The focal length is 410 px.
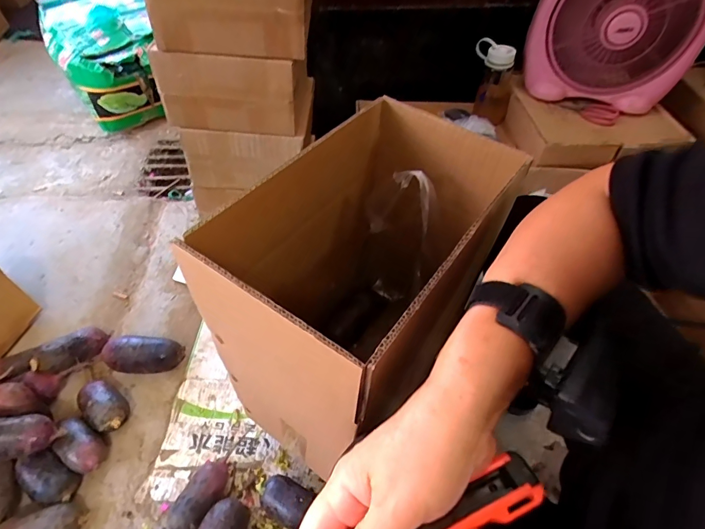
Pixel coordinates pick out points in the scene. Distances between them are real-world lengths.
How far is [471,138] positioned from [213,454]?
25.76 inches

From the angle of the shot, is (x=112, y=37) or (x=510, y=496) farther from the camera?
(x=112, y=37)

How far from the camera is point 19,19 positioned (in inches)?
72.15

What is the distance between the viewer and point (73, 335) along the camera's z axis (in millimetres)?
786

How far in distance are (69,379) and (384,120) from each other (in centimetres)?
77.0

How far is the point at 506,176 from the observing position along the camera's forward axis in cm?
46.4

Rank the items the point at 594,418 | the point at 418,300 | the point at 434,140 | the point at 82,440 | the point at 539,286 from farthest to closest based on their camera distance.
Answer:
the point at 82,440 → the point at 434,140 → the point at 418,300 → the point at 539,286 → the point at 594,418

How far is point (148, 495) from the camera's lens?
66.2 cm

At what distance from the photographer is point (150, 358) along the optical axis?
0.770 m

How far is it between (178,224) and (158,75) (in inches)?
16.31

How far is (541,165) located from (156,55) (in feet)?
2.485

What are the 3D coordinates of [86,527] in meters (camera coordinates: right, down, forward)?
(-0.424, 0.419, 0.646)

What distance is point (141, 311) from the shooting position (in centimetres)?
89.2

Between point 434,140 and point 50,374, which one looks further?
point 50,374

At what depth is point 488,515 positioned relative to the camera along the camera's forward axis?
22.7 centimetres

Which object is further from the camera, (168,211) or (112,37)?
(112,37)

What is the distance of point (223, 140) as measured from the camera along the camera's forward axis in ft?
2.708

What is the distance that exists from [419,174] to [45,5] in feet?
5.390

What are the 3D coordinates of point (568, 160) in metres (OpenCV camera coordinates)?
(0.433, -0.208, 0.817)

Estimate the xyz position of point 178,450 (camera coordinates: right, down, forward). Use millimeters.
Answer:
(-305, 328, 715)

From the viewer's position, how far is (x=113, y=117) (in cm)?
128.5

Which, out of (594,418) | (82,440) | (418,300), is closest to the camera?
(594,418)

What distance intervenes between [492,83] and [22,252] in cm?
121.5
